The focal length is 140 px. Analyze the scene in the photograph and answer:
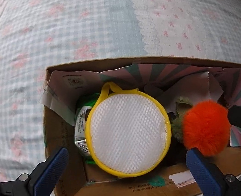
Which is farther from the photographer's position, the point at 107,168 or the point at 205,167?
the point at 107,168

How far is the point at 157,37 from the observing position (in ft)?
0.888

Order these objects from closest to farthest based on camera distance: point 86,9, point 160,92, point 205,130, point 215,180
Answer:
1. point 215,180
2. point 205,130
3. point 160,92
4. point 86,9

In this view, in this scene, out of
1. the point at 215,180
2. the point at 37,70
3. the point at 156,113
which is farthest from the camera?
the point at 37,70

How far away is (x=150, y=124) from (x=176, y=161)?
0.363 ft

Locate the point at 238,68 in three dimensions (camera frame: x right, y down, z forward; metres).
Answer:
(0.191, -0.054, 0.168)

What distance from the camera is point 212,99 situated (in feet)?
0.642

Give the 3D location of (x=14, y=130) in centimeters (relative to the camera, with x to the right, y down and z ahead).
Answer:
(-22.1, 6.2, 22.7)

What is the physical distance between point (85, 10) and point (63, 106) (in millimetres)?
242

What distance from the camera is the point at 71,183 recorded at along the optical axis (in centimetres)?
15.4

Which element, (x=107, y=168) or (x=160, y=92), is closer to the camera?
(x=107, y=168)

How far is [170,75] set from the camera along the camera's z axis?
0.625 feet

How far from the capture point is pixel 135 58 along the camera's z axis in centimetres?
15.6

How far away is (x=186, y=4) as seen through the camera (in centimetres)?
29.6

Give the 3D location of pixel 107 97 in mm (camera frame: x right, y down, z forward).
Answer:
(-16, -1, 173)

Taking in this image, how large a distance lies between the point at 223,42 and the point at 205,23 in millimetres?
68

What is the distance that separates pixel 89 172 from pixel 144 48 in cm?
25.1

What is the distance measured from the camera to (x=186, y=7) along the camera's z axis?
29.4 centimetres

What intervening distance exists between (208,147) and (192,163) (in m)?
0.059

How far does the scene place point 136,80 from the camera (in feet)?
0.664

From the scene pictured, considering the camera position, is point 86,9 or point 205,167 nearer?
point 205,167

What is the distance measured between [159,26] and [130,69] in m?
0.177

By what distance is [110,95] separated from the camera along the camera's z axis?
0.175 metres
